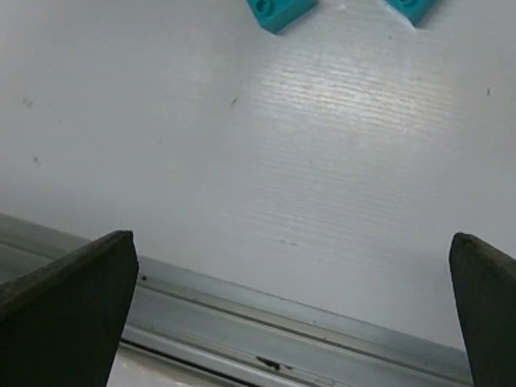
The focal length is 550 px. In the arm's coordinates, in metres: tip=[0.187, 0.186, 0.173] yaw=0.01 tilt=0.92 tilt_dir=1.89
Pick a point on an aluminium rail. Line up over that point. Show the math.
Aluminium rail: pixel (272, 328)
Where the gripper would land: (412, 211)
Gap right in the picture ≈ -0.088 m
Gap up in the picture ≈ -0.075 m
Picture right, in the arm's axes = (cos(yaw), sin(yaw)) = (cos(0.01), sin(0.01)) = (1.000, 0.010)
Picture up, in the arm's axes = (-sin(yaw), cos(yaw)) = (-0.010, 1.000)
Move = gap right × picture right + gap up × picture up = -0.088 × (1.000, 0.010) + (-0.075) × (-0.010, 1.000) = (-0.087, -0.076) m
Goal = tip + move = (0.187, 0.186) + (-0.087, -0.076) = (0.100, 0.110) m
Length of the move = √((-0.087)² + (-0.076)²) = 0.116 m
Lined up to begin with (within 0.02 m)? 0.116 ≥ 0.02, so no
